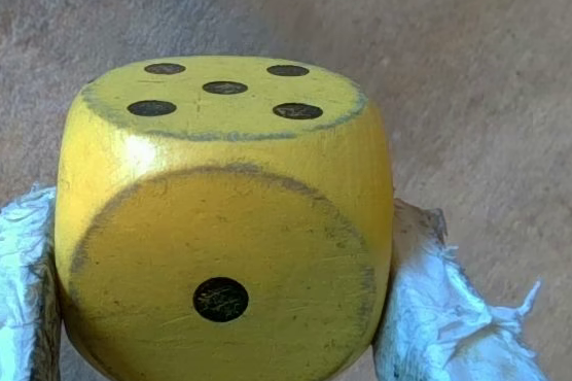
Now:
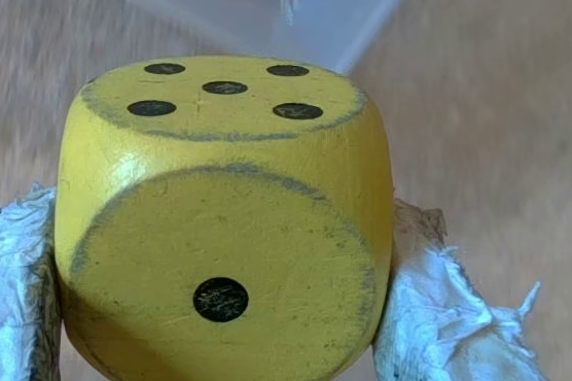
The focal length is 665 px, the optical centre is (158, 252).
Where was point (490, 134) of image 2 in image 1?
[414, 82]
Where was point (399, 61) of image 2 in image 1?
[340, 2]
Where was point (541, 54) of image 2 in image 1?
[454, 14]
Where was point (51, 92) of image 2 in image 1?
out of view
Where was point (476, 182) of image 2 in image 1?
[403, 128]
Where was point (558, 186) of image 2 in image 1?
[471, 142]
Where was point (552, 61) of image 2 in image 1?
[463, 22]
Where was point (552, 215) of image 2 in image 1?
[468, 171]
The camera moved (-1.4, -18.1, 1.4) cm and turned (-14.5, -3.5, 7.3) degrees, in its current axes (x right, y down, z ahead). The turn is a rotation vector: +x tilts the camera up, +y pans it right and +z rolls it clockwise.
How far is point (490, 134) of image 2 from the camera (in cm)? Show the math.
Same point in image 1: (414, 82)
Lens distortion: small
With the camera's turn undone = (414, 82) rotated by (14.5, 3.5, -7.3) degrees = (456, -162)
Shift in y = -162 - 134 = -296 px
Pixels from centre = -162 - 252 = -414 px
Depth = (focal length * move down - pixels from centre * move ahead) / shift = (665 * (-18.1) - (-414) * 1.4) / (-296) = (-12036.5 - (-579.6)) / (-296) = -11456.9 / (-296) = 38.7 cm
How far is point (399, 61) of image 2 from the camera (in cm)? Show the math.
Same point in image 1: (340, 2)
Lens distortion: small
With the camera's turn undone = (340, 2) rotated by (14.5, 3.5, -7.3) degrees = (365, -252)
Shift in y = -252 - 61 = -313 px
Pixels from centre = -252 - 252 = -504 px
Depth = (focal length * move down - pixels from centre * move ahead) / shift = (665 * (-18.1) - (-504) * 1.4) / (-313) = (-12036.5 - (-705.6)) / (-313) = -11330.9 / (-313) = 36.2 cm
